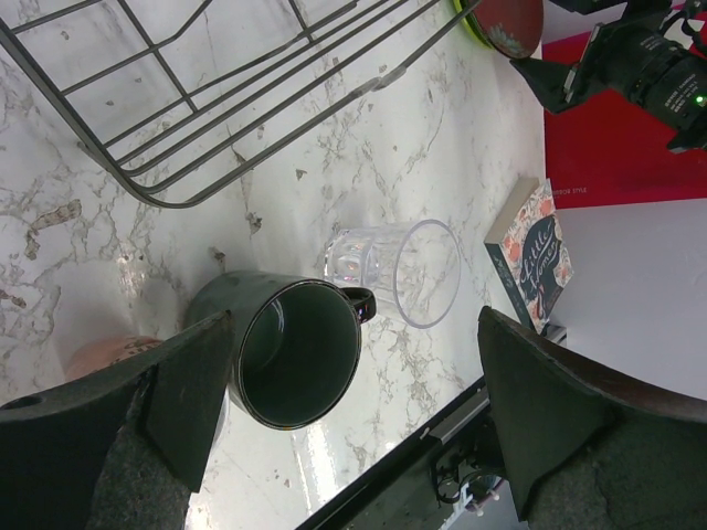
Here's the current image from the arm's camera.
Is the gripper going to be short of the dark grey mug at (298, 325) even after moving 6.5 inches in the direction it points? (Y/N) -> N.
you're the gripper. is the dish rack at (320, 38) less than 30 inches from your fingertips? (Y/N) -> Y.
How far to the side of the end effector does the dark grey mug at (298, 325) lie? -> Close to 1.7 inches to the left.
